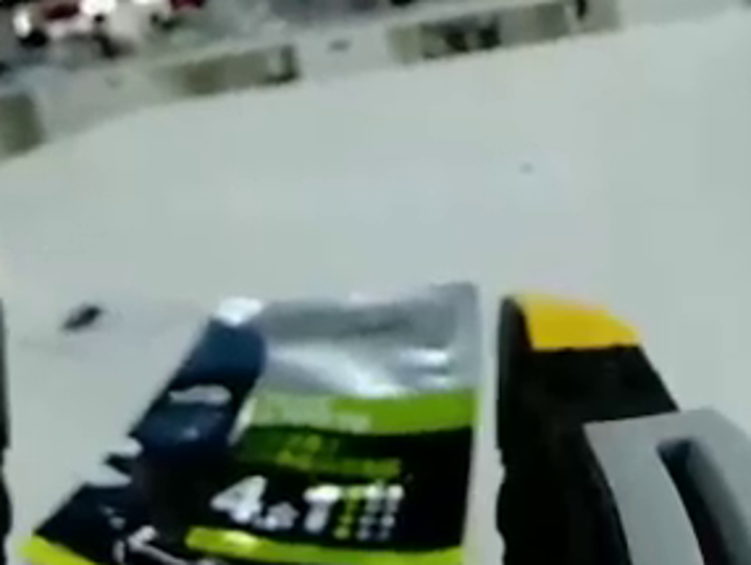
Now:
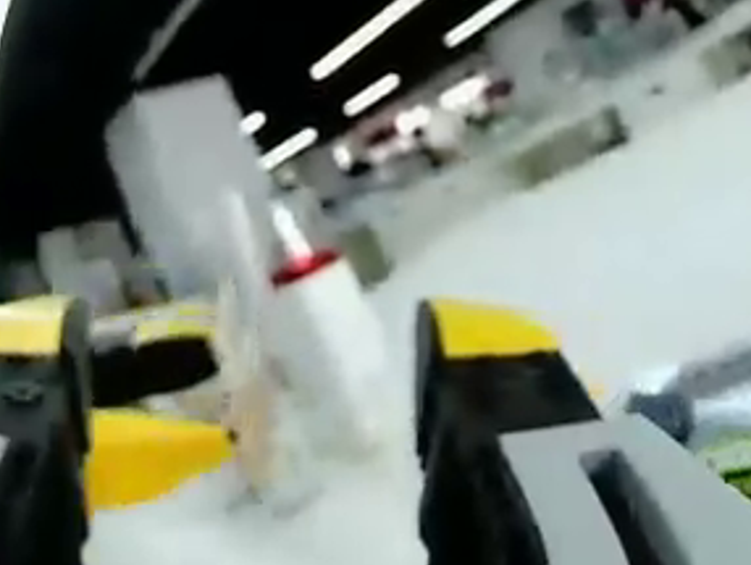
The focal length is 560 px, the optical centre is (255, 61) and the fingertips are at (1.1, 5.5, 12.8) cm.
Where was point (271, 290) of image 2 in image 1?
out of view
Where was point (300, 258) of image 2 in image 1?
out of view
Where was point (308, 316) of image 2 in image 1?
out of view
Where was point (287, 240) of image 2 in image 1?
out of view
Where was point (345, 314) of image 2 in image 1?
out of view
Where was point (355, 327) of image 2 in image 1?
out of view
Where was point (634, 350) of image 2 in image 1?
[228, 279]
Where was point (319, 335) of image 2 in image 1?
out of view
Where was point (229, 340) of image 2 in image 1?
out of view
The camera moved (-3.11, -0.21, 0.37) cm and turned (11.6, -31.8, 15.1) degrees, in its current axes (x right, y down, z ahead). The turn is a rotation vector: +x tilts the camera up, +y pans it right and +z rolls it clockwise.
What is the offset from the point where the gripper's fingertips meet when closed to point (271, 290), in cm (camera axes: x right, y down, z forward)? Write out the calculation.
Same point in image 1: out of view, so can't triangulate
Depth ≈ 31.1 cm
Right of the camera ≈ 0.9 cm
Down from the camera ≈ 13.5 cm
Offset = (right, down, depth) − fingertips = (0.9, 13.5, 31.1) − (1.1, 5.5, 12.8) = (-0.2, 8.0, 18.3) cm
Would the fingertips close on that exact spot? no
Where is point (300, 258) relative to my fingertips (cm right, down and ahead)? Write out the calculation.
Same point in image 1: out of view, so can't triangulate
Depth ≈ 30.4 cm
Right of the camera ≈ 2.5 cm
Down from the camera ≈ 11.2 cm
Offset = (right, down, depth) − fingertips = (2.5, 11.2, 30.4) − (1.1, 5.5, 12.8) = (1.4, 5.7, 17.6) cm
Would the fingertips close on that exact spot? no
